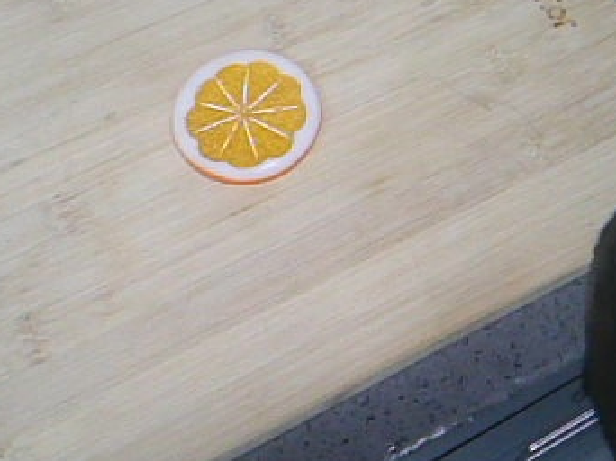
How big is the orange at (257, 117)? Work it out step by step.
Real size ~ 5.5 cm
Edge pixels: (175, 117), (319, 117)
Size in the image = 319 - 175 = 144 px
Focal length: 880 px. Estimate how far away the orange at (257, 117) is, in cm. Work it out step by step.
Depth = focal length * real size / size in the image = 880 * 5.5 / 144 = 33.6 cm
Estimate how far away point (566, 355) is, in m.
0.302
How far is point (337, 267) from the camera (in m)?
0.308
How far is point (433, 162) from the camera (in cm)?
32.7
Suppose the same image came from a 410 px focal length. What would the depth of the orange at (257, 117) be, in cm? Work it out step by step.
Depth = focal length * real size / size in the image = 410 * 5.5 / 144 = 15.7 cm
